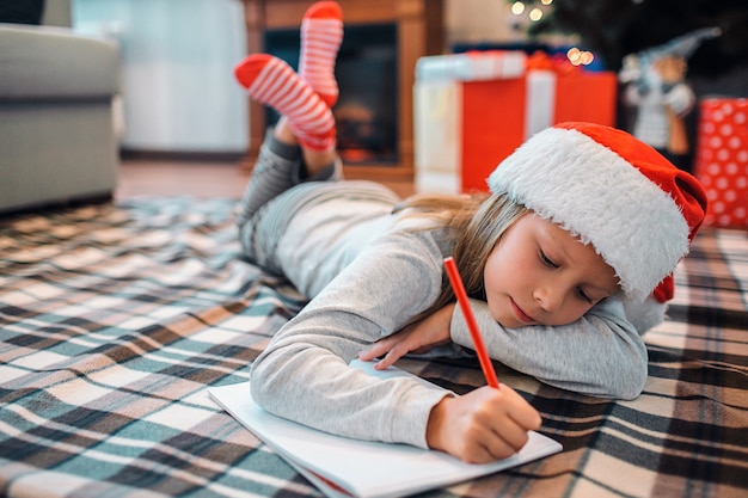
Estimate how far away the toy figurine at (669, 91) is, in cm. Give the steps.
Endpoints: (715, 27), (678, 166)
Physical size ~ 38.9 cm
Apparent size = sqrt((715 - 678)**2 + (166 - 27)**2) = 144 px
Focal length ~ 680 px
Distance from the camera = focal length * physical size / apparent size = 680 * 38.9 / 144 = 183.7 cm
